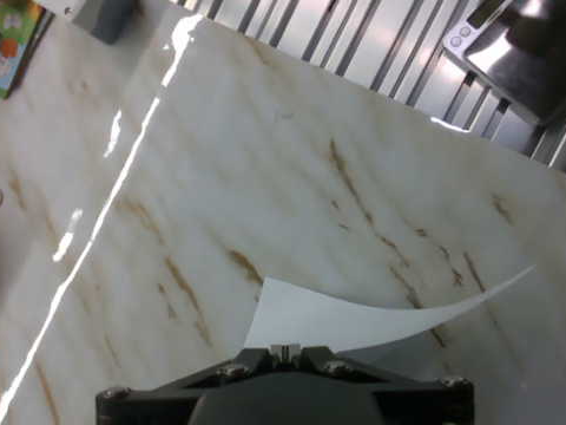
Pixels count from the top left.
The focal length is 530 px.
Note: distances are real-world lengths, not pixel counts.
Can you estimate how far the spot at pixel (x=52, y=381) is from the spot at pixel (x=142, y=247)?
18.5 cm

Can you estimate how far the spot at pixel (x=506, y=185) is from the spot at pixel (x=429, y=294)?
12.7 cm

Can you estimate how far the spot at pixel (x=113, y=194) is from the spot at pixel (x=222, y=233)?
13.7 cm

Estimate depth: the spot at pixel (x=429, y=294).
51.5 cm

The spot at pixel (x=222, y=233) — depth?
57.1 cm

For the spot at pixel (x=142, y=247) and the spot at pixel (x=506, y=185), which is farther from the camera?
the spot at pixel (x=142, y=247)

